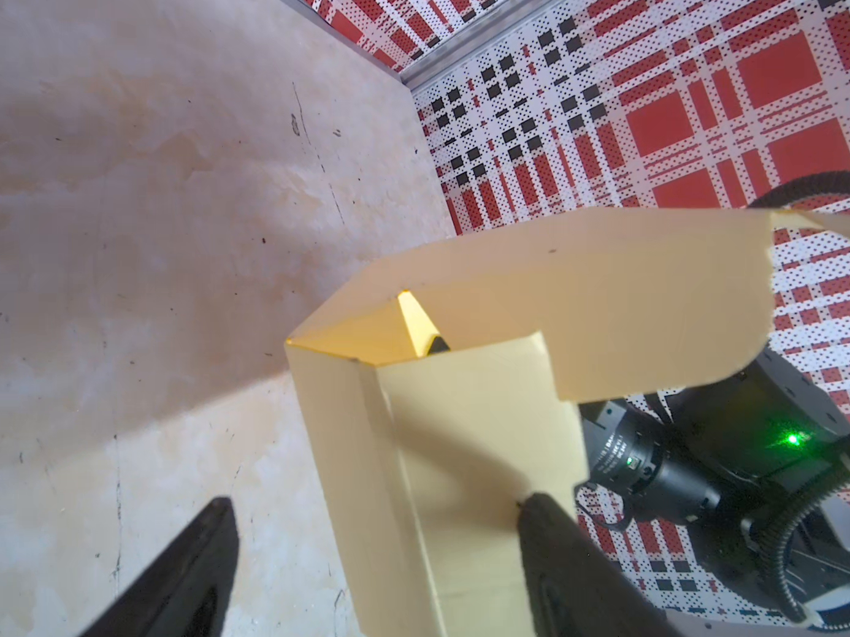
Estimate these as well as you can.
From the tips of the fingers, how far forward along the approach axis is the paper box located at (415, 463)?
roughly 0.5 cm
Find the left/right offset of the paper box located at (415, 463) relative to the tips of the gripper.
right by 0.9 cm
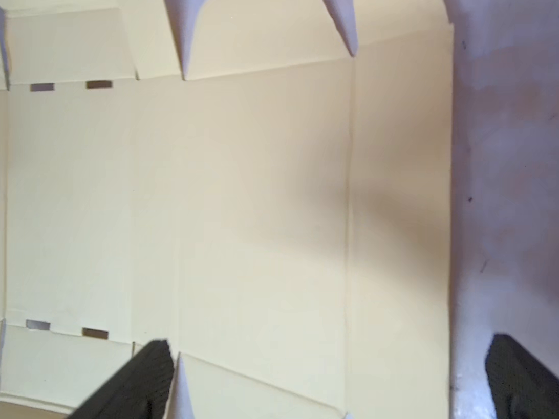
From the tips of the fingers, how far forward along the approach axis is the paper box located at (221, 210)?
roughly 8.5 cm
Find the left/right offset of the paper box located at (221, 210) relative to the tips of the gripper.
left by 5.1 cm
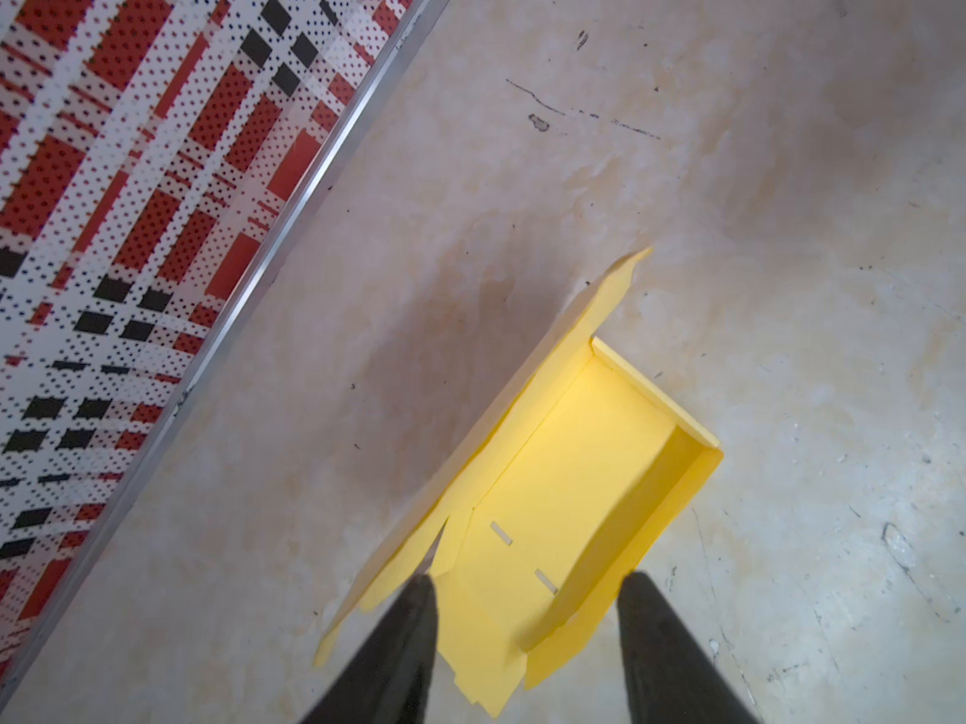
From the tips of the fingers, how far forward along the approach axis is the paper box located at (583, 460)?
roughly 18.2 cm
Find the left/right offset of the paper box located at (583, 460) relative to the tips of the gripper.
right by 4.3 cm
